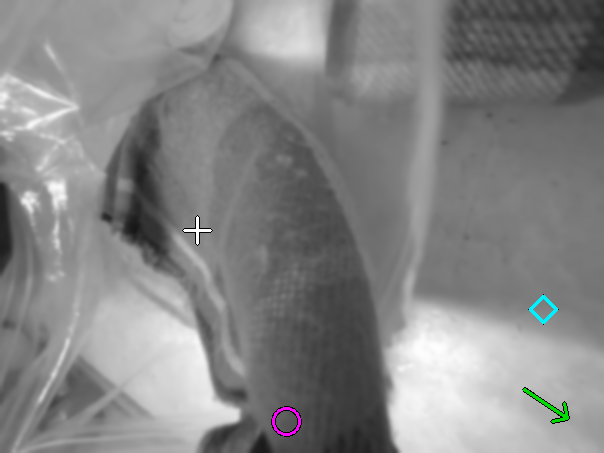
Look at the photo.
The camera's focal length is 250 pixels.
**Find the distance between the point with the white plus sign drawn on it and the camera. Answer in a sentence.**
The point with the white plus sign drawn on it has a depth from the camera of 175 millimetres.

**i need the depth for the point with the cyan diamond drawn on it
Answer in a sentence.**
Along the camera's viewing axis, the point with the cyan diamond drawn on it is 116 millimetres out.

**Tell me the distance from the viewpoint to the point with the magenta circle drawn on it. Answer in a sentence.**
Relative to the camera, the point with the magenta circle drawn on it sits at a depth of 65 millimetres.

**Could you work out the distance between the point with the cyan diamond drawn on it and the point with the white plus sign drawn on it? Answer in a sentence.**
Straight-line distance, the point with the cyan diamond drawn on it to the point with the white plus sign drawn on it: 199 millimetres.

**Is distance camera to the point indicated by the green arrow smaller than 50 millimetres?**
No

